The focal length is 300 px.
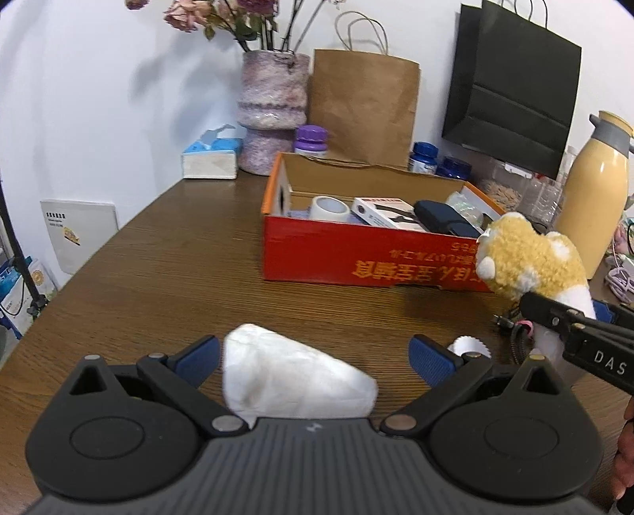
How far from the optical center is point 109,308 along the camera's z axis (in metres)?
0.225

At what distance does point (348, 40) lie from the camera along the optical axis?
471mm

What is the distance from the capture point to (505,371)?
3.15 inches

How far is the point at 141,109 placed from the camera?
0.569 metres

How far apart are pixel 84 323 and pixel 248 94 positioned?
1.435ft

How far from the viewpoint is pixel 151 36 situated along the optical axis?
46.2 cm

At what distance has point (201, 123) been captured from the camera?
59.4cm

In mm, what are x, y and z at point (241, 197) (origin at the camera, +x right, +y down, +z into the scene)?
(-117, -105, 448)

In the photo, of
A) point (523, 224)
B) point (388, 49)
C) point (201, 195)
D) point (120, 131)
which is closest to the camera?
point (523, 224)

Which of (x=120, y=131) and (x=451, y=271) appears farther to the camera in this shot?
(x=120, y=131)

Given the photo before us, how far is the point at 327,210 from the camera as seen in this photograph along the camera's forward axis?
35.9cm

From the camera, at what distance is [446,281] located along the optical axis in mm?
297

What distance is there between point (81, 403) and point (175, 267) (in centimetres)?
25.3

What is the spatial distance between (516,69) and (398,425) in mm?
627

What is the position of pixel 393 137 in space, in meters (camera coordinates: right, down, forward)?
(0.149, -0.241, 0.511)

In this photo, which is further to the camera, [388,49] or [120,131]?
[120,131]

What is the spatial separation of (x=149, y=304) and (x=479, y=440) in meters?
0.268
